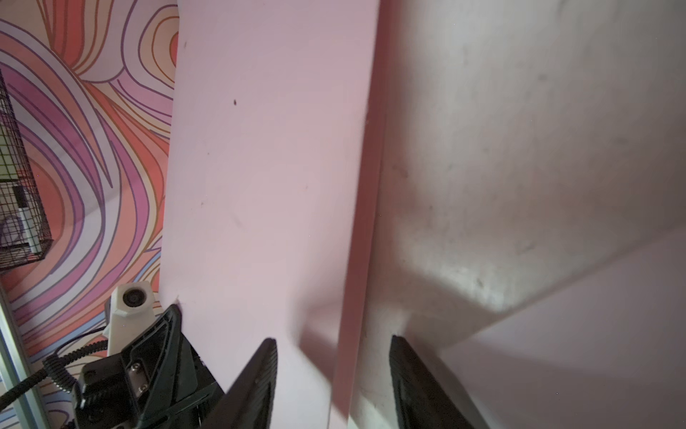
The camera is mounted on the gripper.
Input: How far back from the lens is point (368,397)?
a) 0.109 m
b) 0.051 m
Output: a
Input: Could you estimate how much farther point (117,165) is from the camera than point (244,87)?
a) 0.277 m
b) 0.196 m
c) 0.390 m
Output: c
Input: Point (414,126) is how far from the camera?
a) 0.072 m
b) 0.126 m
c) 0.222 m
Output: a
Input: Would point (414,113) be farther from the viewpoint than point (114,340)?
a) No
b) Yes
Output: a
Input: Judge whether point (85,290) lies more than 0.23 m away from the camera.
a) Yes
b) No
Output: a
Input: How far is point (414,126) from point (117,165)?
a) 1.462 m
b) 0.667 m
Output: b
